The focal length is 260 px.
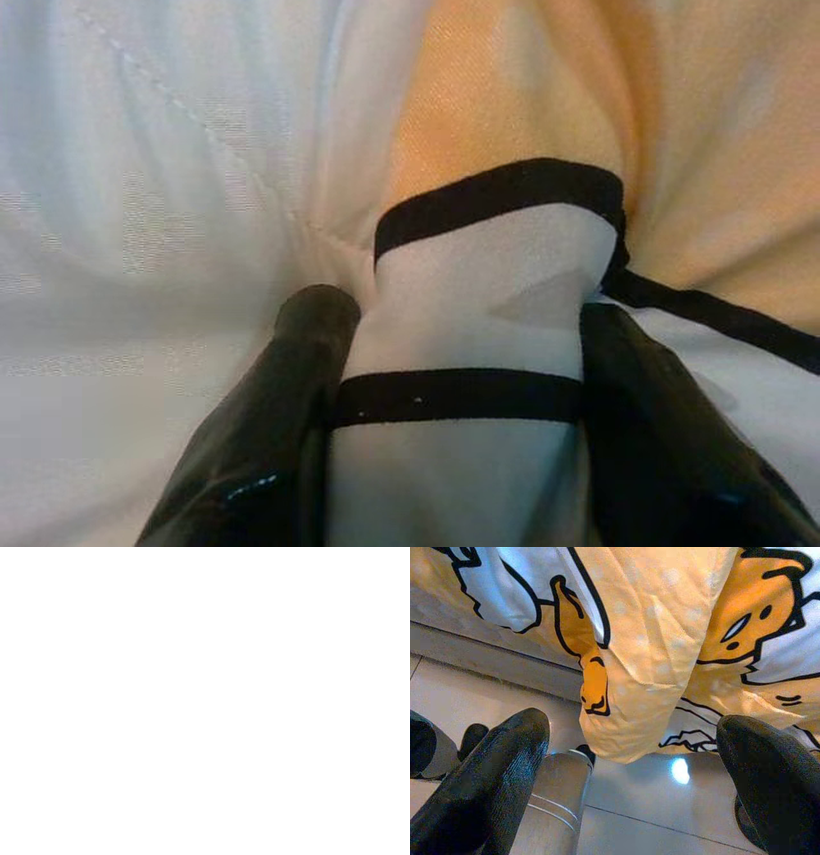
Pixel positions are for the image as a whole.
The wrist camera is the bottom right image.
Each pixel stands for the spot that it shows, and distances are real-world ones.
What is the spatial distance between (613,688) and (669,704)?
0.056 metres

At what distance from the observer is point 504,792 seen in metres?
0.065

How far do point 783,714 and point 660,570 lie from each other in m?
0.243

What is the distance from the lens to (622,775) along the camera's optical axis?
68.8 centimetres

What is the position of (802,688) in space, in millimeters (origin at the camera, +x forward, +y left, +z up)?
(271, -194, 13)

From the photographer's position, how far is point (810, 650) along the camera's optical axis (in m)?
0.231

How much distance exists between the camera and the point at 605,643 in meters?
0.219

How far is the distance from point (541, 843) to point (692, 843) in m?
0.640

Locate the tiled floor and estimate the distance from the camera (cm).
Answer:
[467,707], 68.5 cm

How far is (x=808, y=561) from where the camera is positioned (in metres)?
0.189

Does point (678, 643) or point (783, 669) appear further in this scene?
point (783, 669)

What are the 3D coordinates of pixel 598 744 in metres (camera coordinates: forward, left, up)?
(0.328, 0.022, -0.055)

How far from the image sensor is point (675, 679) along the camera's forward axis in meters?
0.216

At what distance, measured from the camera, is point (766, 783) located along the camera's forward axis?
7.4cm

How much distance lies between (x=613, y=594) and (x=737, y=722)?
0.140m

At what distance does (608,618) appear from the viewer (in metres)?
0.204

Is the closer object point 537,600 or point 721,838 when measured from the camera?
point 537,600

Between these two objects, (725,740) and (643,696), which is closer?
(725,740)
